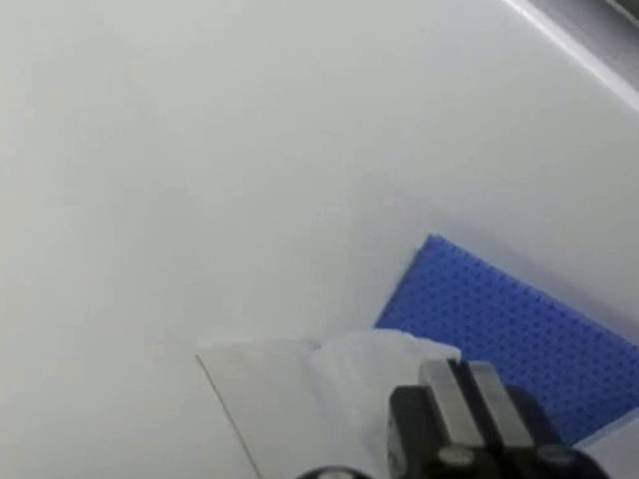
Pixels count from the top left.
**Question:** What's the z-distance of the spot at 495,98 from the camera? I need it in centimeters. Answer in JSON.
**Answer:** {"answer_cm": 23.4}

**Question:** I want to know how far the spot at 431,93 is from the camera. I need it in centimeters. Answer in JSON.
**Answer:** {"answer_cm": 23.9}

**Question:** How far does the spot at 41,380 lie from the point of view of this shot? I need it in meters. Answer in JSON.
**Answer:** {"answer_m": 0.320}

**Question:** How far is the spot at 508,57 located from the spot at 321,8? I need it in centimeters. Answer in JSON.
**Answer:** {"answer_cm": 5.3}

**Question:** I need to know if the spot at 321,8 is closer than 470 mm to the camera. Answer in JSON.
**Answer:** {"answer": true}

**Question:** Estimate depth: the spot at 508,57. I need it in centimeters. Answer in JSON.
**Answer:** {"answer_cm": 23.0}

